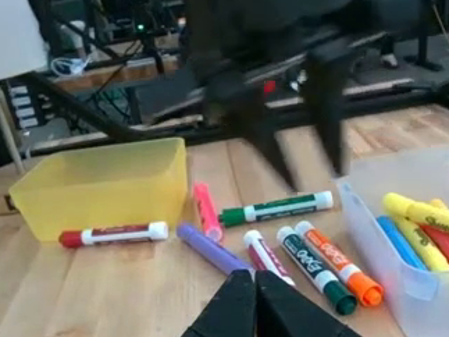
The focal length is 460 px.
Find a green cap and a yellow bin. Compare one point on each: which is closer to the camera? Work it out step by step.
Green cap: at (341, 298), depth ≈ 32.8 cm
Yellow bin: at (110, 185), depth ≈ 47.5 cm
Depths: 32.8 < 47.5
Closer to the camera: green cap
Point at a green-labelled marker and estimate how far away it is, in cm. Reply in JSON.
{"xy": [307, 261], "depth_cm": 37.4}
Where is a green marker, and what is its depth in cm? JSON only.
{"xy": [317, 201], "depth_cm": 47.6}
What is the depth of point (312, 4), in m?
0.24
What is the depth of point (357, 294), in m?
0.33
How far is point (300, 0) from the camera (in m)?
0.24
